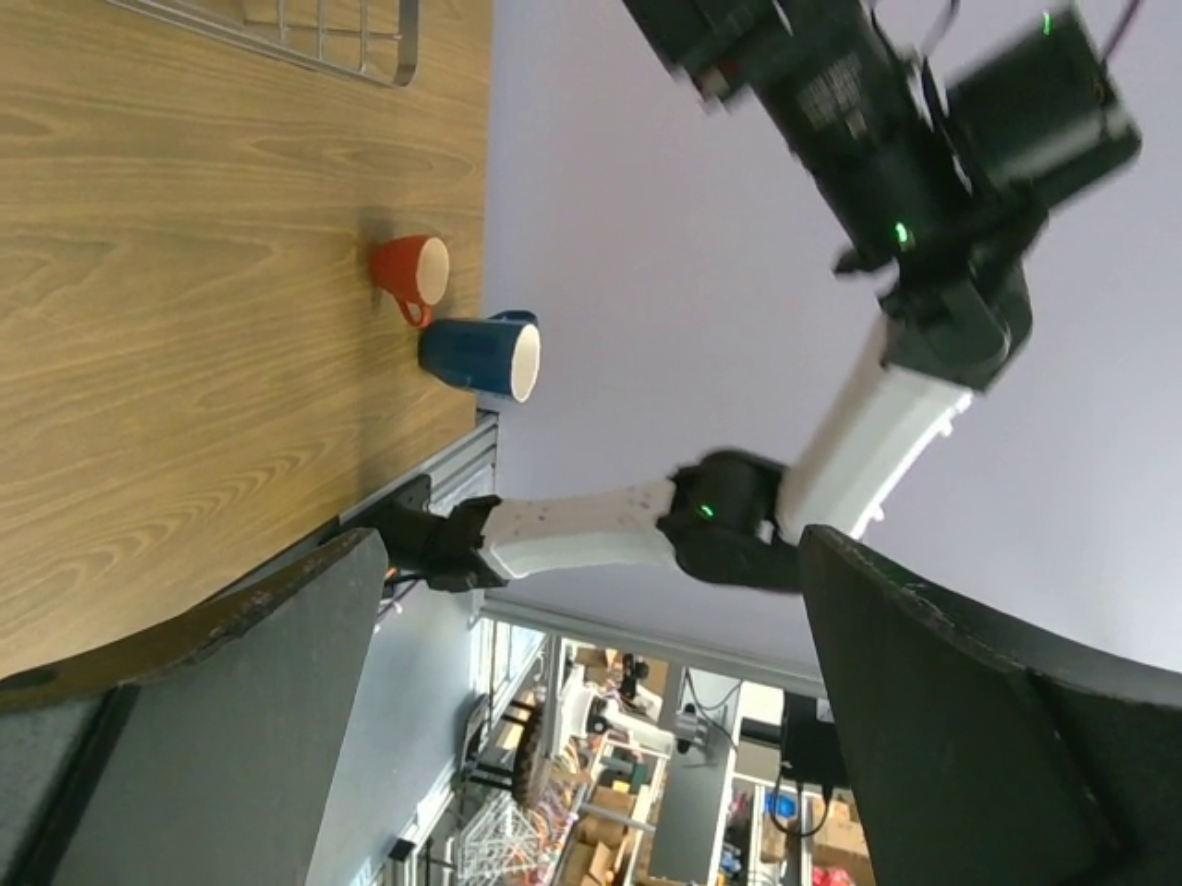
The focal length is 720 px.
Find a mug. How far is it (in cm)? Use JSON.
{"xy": [490, 355], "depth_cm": 74.4}
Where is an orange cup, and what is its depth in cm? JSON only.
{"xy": [409, 266], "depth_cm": 63.9}
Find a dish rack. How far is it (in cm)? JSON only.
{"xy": [355, 37], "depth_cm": 58.5}
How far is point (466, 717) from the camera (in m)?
1.12
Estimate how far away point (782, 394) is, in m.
0.90
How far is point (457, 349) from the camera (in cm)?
75.8
